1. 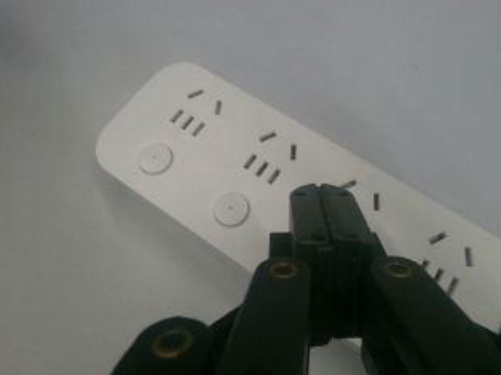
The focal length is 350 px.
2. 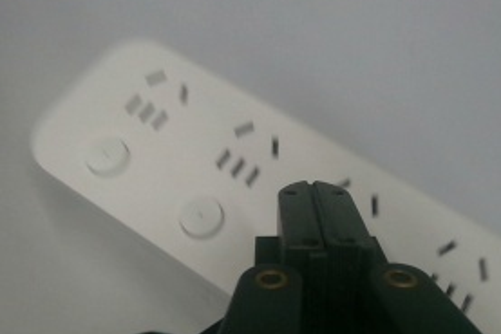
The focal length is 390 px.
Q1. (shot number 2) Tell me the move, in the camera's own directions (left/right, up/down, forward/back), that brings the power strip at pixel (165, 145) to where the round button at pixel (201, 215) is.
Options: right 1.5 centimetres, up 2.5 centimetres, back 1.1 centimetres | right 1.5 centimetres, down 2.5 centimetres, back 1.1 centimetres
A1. right 1.5 centimetres, down 2.5 centimetres, back 1.1 centimetres

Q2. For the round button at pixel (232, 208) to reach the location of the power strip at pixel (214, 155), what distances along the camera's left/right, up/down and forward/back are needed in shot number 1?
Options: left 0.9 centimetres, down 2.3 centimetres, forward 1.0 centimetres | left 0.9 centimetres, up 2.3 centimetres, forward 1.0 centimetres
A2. left 0.9 centimetres, up 2.3 centimetres, forward 1.0 centimetres

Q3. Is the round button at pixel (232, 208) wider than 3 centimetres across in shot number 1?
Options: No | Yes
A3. No

